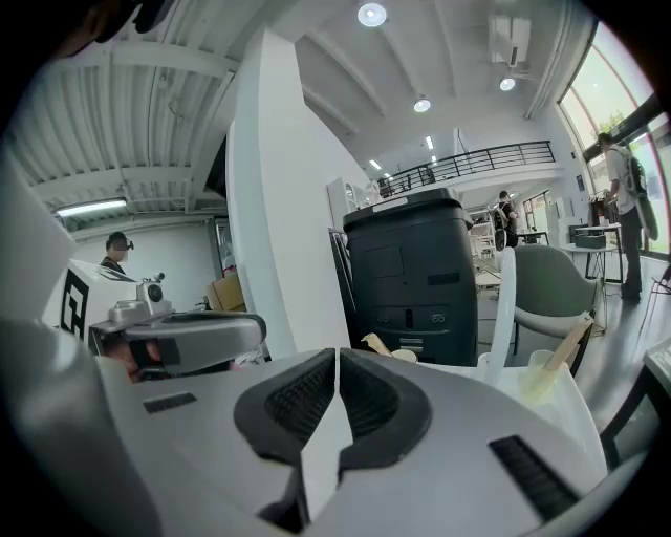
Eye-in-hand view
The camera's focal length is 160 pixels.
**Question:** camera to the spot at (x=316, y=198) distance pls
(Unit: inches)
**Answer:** That's 20.4 in.

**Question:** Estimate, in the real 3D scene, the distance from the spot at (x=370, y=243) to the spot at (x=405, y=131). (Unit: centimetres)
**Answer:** My estimate is 590.6 cm.

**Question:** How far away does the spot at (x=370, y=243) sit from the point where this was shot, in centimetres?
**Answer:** 65.2 cm, roughly.

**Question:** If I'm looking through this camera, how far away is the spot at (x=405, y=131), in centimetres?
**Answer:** 399.7 cm or so.

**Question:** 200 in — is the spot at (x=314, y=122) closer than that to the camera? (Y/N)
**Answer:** Y

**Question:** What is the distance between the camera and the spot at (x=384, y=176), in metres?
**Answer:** The depth is 5.525 m.

